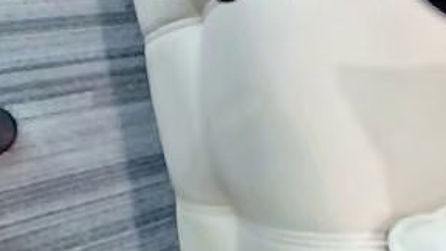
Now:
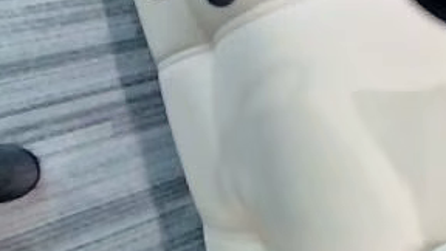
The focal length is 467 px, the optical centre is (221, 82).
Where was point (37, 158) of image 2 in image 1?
[15, 121]
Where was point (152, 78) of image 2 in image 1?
[138, 53]
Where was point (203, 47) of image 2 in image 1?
[192, 19]
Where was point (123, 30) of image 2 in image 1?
[113, 2]
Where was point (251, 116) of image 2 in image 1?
[235, 84]
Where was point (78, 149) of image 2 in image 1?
[57, 116]
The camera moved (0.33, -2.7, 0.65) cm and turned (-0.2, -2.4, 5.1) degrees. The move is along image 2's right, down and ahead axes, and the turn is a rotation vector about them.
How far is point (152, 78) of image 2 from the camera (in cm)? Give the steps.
In image 1: (138, 53)
Lens distortion: small
Without the rotation = (138, 53) rotated by (0.2, 2.4, -5.1) degrees = (156, 58)
Parallax in y = 58 - 78 = -20 px
Pixels from centre = 58 - 82 = -24 px
Depth = (focal length * move down - pixels from centre * move ahead) / parallax = (467 * (-2.7) - (-24) * 0.65) / (-20) = (-1260.9 - (-15.6)) / (-20) = -1245.3 / (-20) = 62.3 cm
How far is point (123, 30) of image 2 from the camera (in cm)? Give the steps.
In image 1: (113, 2)
Lens distortion: small
Without the rotation = (113, 2) rotated by (0.2, 2.4, -5.1) degrees = (127, 10)
Parallax in y = 10 - 30 = -20 px
Pixels from centre = 10 - 82 = -72 px
Depth = (focal length * move down - pixels from centre * move ahead) / parallax = (467 * (-2.7) - (-72) * 0.65) / (-20) = (-1260.9 - (-46.8)) / (-20) = -1214.1 / (-20) = 60.7 cm
